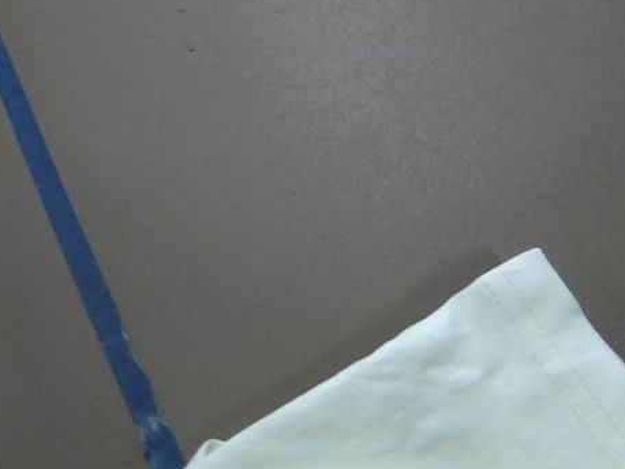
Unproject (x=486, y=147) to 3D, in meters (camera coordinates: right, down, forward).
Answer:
(0.061, -0.030, 0.222)

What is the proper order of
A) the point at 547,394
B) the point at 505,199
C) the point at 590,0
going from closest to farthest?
the point at 547,394
the point at 505,199
the point at 590,0

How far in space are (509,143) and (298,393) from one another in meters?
0.111

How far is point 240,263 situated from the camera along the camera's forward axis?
219 millimetres

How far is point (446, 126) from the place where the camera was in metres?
0.227

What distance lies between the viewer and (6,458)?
20.7 cm

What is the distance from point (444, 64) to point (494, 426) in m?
0.128

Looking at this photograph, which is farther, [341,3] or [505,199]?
[341,3]

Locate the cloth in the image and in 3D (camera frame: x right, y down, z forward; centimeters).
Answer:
(461, 430), at (4.4, 5.7, 19.0)

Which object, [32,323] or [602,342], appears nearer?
[602,342]

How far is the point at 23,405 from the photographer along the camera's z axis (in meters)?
0.212

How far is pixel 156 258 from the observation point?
22.4cm

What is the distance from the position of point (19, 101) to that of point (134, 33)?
55 mm

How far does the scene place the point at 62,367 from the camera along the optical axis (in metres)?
0.215

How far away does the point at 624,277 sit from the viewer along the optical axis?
202mm

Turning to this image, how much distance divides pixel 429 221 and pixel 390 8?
0.296 feet

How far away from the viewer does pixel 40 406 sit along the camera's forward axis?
211 mm

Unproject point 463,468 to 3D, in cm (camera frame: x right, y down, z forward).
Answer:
(4.3, 6.7, 18.6)
